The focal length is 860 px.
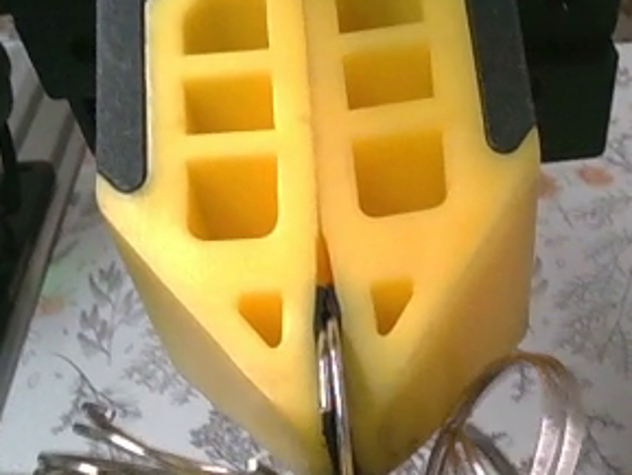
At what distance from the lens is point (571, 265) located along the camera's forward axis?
444mm

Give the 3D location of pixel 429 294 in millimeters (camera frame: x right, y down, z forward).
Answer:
(12, 6, 89)

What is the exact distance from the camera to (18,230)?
0.48 meters

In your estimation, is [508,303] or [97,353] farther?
[97,353]

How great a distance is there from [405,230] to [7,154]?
15.73 inches

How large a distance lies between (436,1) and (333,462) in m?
0.06

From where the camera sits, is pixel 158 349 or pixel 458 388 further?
pixel 158 349

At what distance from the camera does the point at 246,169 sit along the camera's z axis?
9.9 centimetres

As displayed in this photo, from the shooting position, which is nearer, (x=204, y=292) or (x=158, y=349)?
(x=204, y=292)

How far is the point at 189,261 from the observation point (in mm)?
94

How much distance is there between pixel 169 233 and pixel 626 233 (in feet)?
1.36

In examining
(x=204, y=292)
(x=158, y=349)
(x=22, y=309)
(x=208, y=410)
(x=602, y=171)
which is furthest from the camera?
(x=602, y=171)

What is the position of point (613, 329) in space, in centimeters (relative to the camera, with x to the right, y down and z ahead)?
(14.5, 4.5, 40.4)

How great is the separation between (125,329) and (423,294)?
354 millimetres

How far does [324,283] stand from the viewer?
9.3 centimetres

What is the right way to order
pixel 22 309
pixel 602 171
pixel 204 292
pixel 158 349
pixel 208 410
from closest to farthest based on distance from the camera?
pixel 204 292
pixel 208 410
pixel 158 349
pixel 22 309
pixel 602 171

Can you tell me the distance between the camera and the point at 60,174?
1.778ft

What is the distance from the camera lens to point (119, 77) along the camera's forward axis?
0.342ft

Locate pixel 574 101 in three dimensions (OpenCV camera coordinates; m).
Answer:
(0.047, -0.025, 0.153)

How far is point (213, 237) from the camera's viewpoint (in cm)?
10.3

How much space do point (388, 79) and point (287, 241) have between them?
0.02 meters

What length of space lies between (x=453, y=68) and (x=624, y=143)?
18.71 inches

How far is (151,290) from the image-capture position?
3.90 inches
